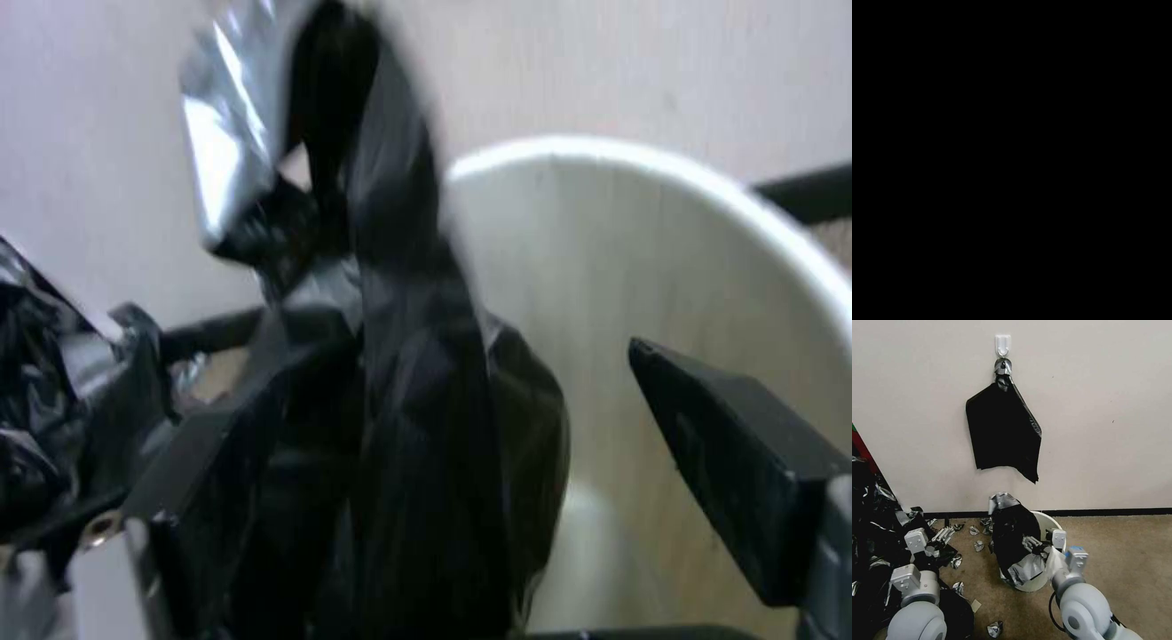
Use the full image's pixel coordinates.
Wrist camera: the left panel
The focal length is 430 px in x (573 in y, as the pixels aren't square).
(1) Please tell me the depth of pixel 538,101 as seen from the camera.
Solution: 0.435 metres.
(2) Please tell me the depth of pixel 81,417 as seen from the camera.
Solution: 0.614 metres.
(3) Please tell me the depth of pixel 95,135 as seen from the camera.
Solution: 0.485 metres.
